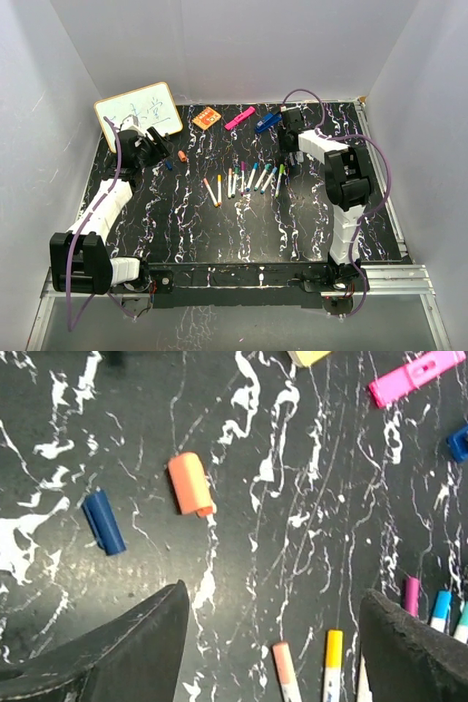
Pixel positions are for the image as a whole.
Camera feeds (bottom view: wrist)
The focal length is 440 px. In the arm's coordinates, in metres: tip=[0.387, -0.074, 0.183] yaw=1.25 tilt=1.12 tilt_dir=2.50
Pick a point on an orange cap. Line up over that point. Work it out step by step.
Orange cap: pixel (192, 483)
Where the gripper would land: (133, 601)
Offset right in the image ≈ 0.029 m
Offset up in the image ≈ 0.079 m
Image right, in the arm's axes = (cos(yaw), sin(yaw)) = (cos(1.25), sin(1.25)) = (0.315, 0.949)
Image up, in the arm's axes = (-sin(yaw), cos(yaw)) = (-0.949, 0.315)
Move = offset right * image right + offset up * image up = 0.029 * (0.315, 0.949) + 0.079 * (-0.949, 0.315) = (-0.066, 0.052) m
New position = tip + move = (0.387, -0.074) + (-0.066, 0.052) = (0.321, -0.022) m
Length of the move = sqrt((-0.066)^2 + 0.052^2) = 0.084 m
Lined up before moving (within 0.02 m)? 0.084 >= 0.02, so no
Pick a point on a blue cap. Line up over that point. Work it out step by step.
Blue cap: pixel (104, 522)
Where the gripper would land: (133, 601)
Offset right in the image ≈ -0.024 m
Offset up in the image ≈ 0.049 m
Image right, in the arm's axes = (cos(yaw), sin(yaw)) = (cos(1.25), sin(1.25)) = (0.315, 0.949)
Image up, in the arm's axes = (-sin(yaw), cos(yaw)) = (-0.949, 0.315)
Move = offset right * image right + offset up * image up = -0.024 * (0.315, 0.949) + 0.049 * (-0.949, 0.315) = (-0.054, -0.007) m
New position = tip + move = (0.387, -0.074) + (-0.054, -0.007) = (0.333, -0.081) m
Length of the move = sqrt((-0.054)^2 + (-0.007)^2) = 0.054 m
Lined up before moving (within 0.02 m)? 0.054 >= 0.02, so no
